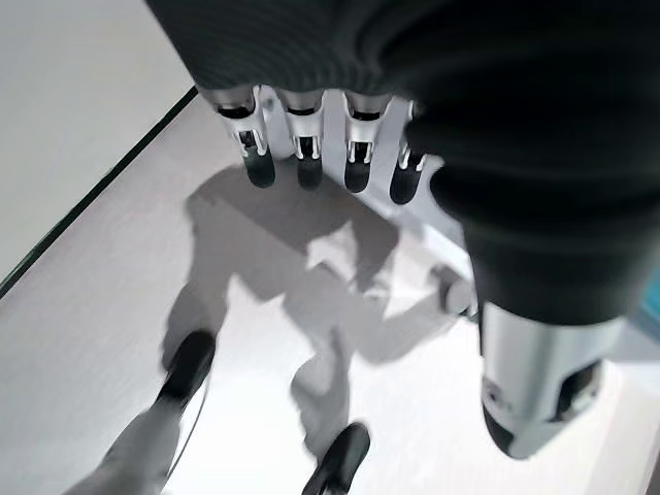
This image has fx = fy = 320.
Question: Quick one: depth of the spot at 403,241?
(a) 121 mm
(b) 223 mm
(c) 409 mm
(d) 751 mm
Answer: (d) 751 mm

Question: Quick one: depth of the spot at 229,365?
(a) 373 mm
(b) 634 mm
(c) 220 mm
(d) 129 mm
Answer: (b) 634 mm

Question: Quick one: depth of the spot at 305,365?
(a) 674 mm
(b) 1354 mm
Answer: (a) 674 mm

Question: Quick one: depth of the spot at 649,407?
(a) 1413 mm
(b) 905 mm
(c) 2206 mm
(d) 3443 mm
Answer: (b) 905 mm

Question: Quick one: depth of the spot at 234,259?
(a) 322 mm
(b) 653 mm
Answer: (b) 653 mm

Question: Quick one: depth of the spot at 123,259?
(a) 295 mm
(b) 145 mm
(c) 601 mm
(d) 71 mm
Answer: (c) 601 mm

